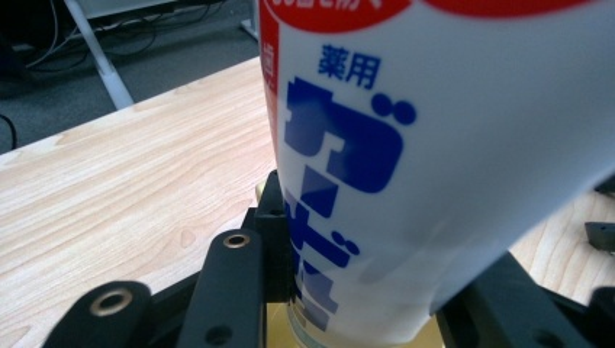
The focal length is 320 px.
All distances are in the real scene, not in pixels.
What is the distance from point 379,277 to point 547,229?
0.871 feet

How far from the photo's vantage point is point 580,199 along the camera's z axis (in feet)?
0.91

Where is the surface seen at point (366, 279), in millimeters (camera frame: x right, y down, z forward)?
(12, 22, 66)

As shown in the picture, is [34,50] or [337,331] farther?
[34,50]

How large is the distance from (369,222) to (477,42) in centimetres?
3.2

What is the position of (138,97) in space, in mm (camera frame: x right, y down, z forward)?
(-678, -307, 1255)

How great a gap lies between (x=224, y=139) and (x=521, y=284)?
277 mm

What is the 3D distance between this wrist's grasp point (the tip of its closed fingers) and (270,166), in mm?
178

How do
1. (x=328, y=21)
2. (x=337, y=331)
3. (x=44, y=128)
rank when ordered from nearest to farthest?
(x=328, y=21) < (x=337, y=331) < (x=44, y=128)

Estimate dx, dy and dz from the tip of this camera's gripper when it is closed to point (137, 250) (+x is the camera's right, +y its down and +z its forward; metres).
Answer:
(-0.136, 0.049, 0.118)

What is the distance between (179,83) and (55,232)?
1.22m

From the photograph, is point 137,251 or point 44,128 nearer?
point 137,251

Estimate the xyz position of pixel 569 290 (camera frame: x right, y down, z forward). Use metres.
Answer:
(0.188, 0.084, 0.225)

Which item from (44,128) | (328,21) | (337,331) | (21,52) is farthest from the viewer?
(21,52)

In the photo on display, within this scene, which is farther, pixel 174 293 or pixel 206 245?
pixel 206 245

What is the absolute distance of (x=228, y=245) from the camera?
7.4 cm

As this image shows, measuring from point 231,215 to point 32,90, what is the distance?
1519 millimetres

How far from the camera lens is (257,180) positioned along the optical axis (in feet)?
0.90

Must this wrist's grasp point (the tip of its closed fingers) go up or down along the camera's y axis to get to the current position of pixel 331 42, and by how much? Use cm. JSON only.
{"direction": "up", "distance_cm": 2.5}

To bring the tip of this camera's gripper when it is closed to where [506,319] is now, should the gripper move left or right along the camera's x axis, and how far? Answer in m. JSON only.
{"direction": "right", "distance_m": 0.025}

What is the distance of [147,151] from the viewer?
0.29 meters

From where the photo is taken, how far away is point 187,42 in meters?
1.52

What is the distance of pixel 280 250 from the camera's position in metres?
0.08

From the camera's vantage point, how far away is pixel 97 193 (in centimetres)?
26.0

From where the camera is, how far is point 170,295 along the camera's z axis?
0.07 m

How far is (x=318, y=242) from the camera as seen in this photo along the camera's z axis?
2.62 inches

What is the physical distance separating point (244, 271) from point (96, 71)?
1.65 meters
